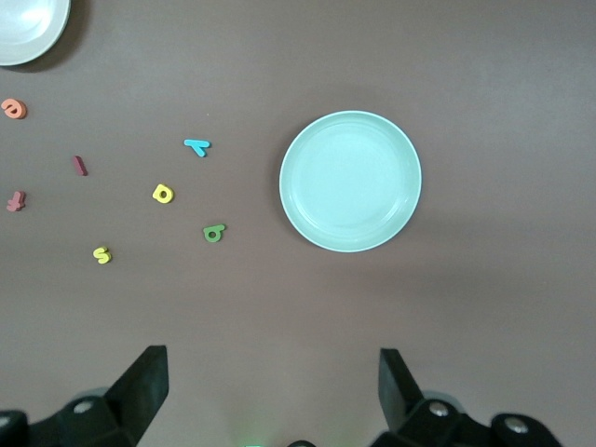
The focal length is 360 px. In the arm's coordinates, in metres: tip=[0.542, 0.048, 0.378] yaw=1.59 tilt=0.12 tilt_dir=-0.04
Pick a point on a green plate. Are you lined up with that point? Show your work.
Green plate: at (351, 182)
Spot straight below the gripper: (291, 208)
Error right in the picture: about 0.087 m
Error up in the picture: about 0.033 m
Picture right, in the arm's axes = (cos(yaw), sin(yaw)) = (cos(1.59), sin(1.59)) = (-0.019, 1.000)
Picture up, in the arm's axes = (-sin(yaw), cos(yaw)) = (-1.000, -0.019)
Move = error right * picture right + error up * picture up = 0.087 * (-0.019, 1.000) + 0.033 * (-1.000, -0.019) = (-0.035, 0.086) m
New position = tip + move = (0.542, 0.048) + (-0.035, 0.086) = (0.507, 0.134) m
Distance to move = sqrt((-0.035)^2 + 0.086^2) = 0.093 m
Lined up (within 0.02 m)? 0.093 >= 0.02, so no
